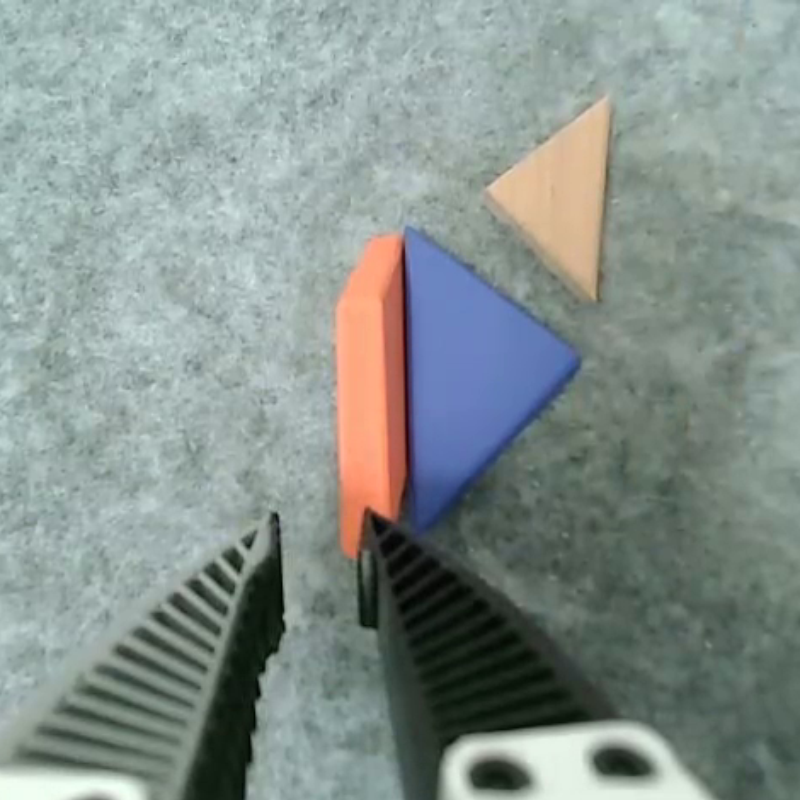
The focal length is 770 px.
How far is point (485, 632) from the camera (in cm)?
9.8
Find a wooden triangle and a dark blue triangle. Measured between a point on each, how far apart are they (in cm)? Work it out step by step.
Wooden triangle: pixel (560, 196), depth: about 15.2 cm
Dark blue triangle: pixel (477, 366), depth: about 14.4 cm
Difference across the image: about 3.8 cm
Depth difference = 15.2 - 14.4 = 0.8 cm
Distance = sqrt(difference across the image^2 + depth difference^2) = sqrt(3.8^2 + 0.8^2) = 3.9 cm
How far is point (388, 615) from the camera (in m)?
0.104
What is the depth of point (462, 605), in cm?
10.3
